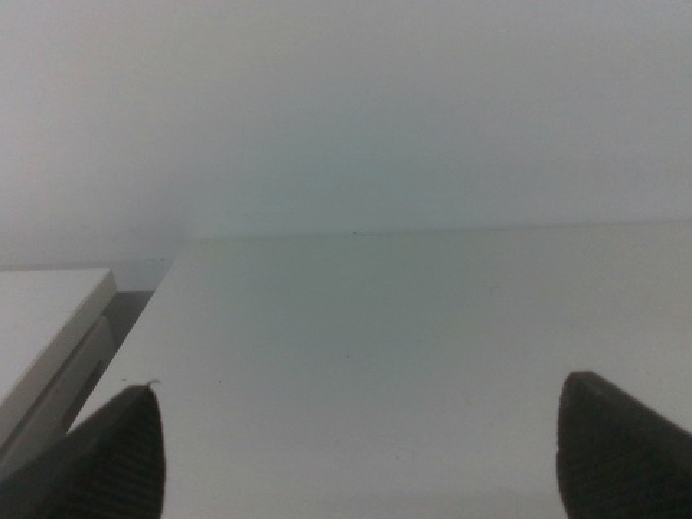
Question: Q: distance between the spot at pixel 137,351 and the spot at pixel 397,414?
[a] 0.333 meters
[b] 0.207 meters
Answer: [b] 0.207 meters

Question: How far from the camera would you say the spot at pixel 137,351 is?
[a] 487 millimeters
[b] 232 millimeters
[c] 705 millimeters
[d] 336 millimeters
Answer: [a] 487 millimeters

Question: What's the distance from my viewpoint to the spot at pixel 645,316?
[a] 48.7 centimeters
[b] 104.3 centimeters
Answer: [a] 48.7 centimeters

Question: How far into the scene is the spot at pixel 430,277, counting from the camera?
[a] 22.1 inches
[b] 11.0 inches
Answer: [a] 22.1 inches

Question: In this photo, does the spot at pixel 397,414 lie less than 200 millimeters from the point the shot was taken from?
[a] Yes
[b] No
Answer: [b] No

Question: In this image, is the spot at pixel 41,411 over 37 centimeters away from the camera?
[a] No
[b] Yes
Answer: [b] Yes

